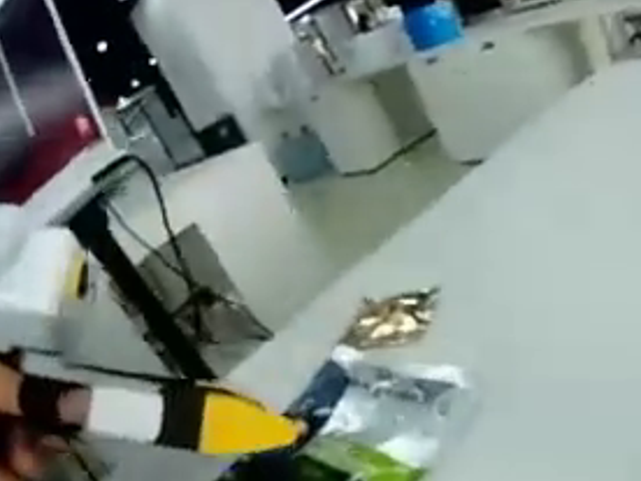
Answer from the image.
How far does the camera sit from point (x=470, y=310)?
29.7 centimeters.
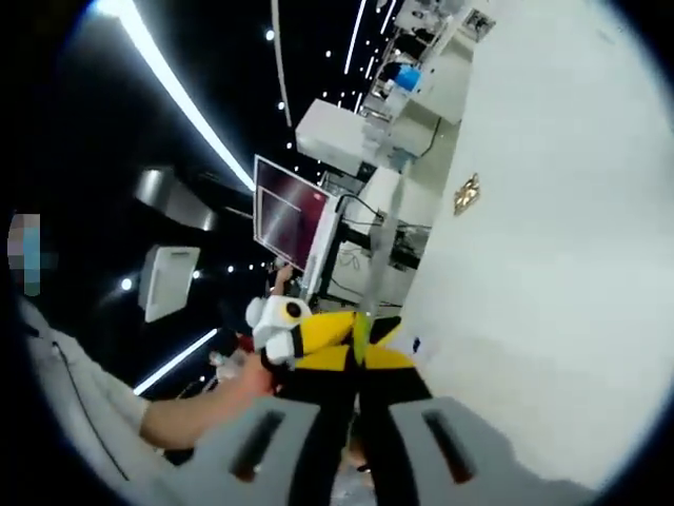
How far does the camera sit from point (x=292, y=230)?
63.1 centimeters.
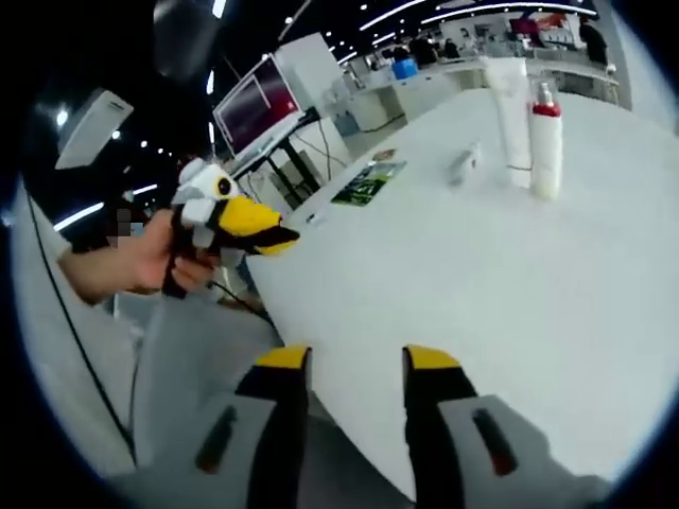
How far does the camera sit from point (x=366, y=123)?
347.1 centimeters.
